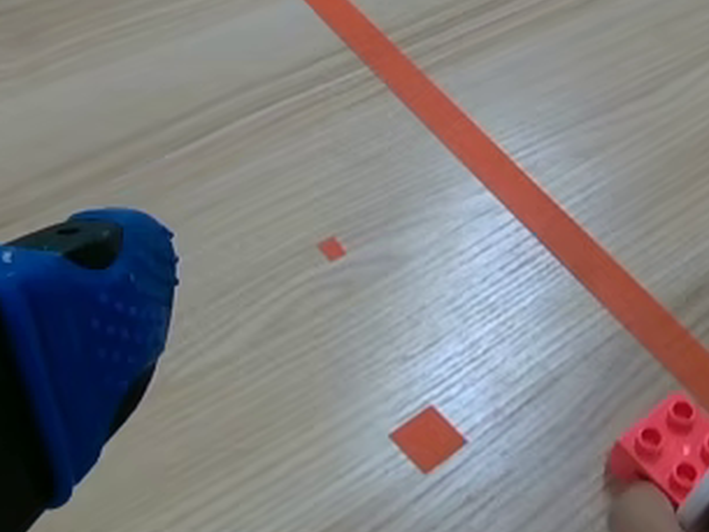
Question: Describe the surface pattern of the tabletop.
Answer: The tabletop has a light wood-grain pattern with fine streaks.

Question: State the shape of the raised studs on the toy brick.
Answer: The studs are round and cylindrical.

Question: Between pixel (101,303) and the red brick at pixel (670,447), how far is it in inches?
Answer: Approx. 9.7 in.

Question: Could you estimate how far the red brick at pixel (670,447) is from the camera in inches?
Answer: Approx. 11.8 in.

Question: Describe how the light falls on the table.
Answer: A bright, whitish glare reflects off the middle of the table, near the long strip of tape.

